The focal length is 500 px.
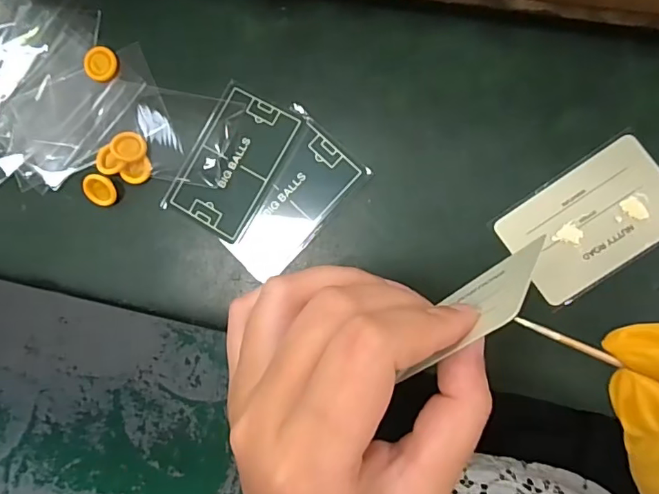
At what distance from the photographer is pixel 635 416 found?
0.448 feet

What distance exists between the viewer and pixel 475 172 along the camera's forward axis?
0.920 ft

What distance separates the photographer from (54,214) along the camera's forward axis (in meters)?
0.31

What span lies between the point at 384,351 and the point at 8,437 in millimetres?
1327

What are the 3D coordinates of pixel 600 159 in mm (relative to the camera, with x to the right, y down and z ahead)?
(142, -46, 270)

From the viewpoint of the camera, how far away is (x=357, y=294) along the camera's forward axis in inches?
6.03

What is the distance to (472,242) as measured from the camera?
0.28 meters

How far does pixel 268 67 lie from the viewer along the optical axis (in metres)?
0.30

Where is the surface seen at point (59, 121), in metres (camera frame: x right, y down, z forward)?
(-0.169, -0.079, 0.305)

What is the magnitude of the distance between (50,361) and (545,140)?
117.5cm

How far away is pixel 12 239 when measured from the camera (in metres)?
0.32

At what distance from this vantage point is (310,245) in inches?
11.25

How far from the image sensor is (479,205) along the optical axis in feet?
0.91

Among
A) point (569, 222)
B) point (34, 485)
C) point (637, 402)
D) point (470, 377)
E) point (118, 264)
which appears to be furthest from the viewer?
point (34, 485)

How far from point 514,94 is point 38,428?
1.25 meters

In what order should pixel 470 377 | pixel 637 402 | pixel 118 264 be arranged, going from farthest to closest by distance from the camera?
pixel 118 264, pixel 470 377, pixel 637 402

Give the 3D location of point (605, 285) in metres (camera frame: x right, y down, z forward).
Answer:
(0.145, 0.020, 0.270)

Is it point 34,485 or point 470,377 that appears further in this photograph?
point 34,485

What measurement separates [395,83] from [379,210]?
7.4cm

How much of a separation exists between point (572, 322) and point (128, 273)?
0.839ft

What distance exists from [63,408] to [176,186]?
1.05 m

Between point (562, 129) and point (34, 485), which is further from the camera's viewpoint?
point (34, 485)

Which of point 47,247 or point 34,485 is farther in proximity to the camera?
point 34,485
